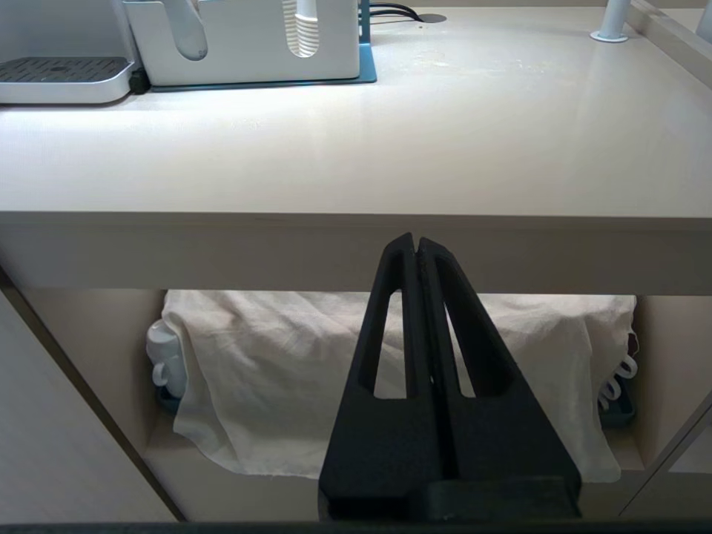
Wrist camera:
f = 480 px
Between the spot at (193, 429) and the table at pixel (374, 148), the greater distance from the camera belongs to the spot at (193, 429).
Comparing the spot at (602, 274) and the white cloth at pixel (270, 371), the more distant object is the white cloth at pixel (270, 371).
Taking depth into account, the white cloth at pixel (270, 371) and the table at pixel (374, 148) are 42.1 centimetres apart.
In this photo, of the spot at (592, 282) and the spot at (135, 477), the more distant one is the spot at (135, 477).
